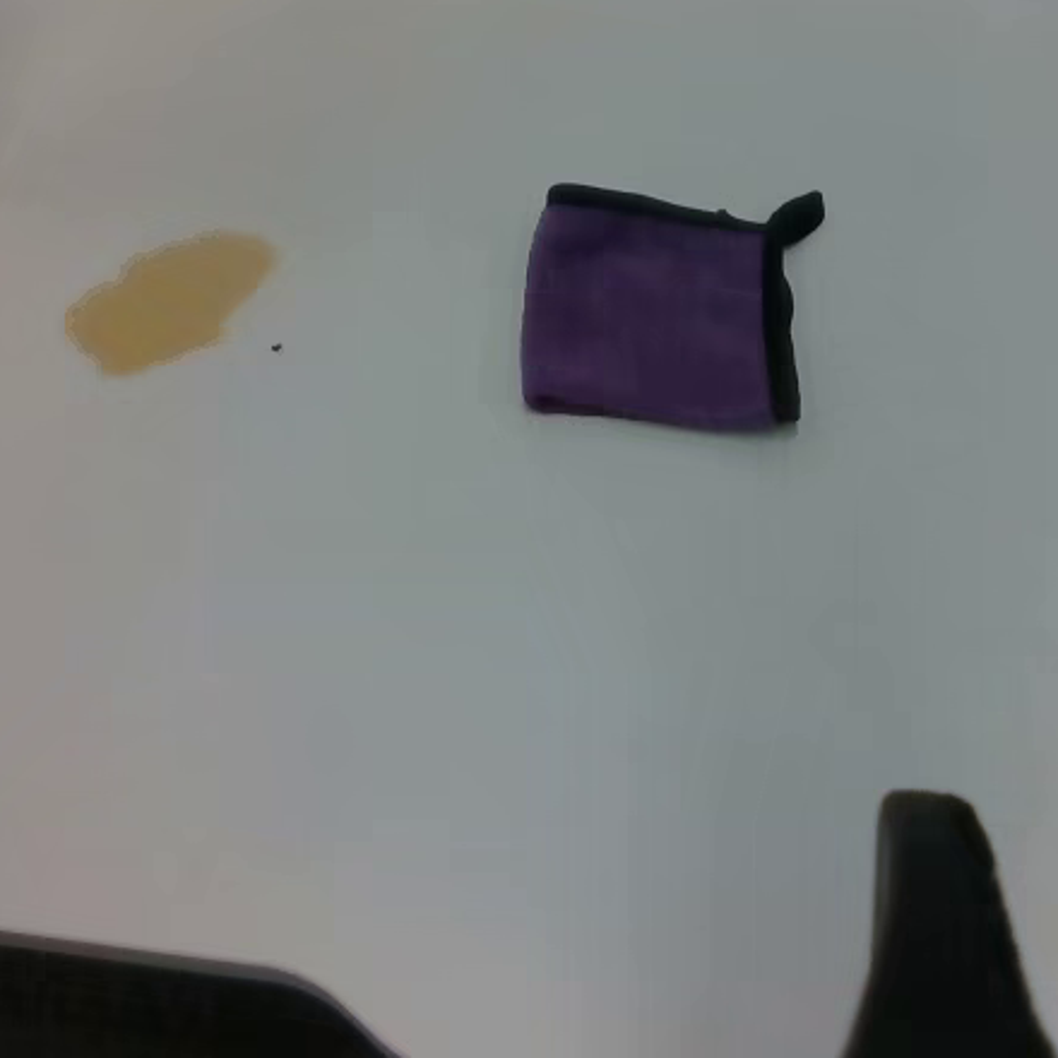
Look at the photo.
estimated depth of the stain	0.605 m
max dimension of the stain	0.088 m
the rag observed depth	0.608 m
distance the rag at x=660, y=308 to the stain at x=169, y=299	0.201 m
